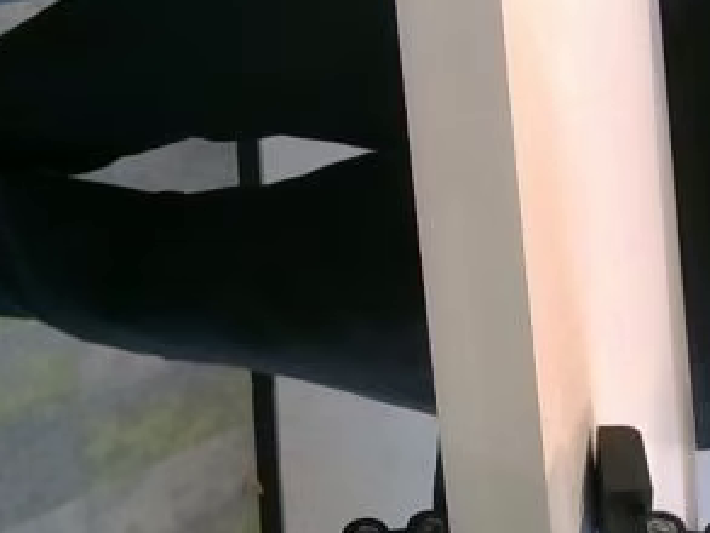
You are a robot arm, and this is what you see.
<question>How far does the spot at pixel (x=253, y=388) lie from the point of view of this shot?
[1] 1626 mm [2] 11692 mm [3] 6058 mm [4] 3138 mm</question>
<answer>[1]</answer>
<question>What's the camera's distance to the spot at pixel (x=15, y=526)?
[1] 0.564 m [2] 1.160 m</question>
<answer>[2]</answer>
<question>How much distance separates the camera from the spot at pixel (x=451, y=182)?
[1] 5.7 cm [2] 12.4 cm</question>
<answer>[2]</answer>
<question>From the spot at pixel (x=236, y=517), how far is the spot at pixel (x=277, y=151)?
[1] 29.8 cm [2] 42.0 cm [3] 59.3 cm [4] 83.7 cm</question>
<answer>[3]</answer>
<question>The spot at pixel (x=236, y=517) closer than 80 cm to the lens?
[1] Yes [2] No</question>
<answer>[2]</answer>
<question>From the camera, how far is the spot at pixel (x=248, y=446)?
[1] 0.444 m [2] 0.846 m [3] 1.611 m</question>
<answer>[3]</answer>
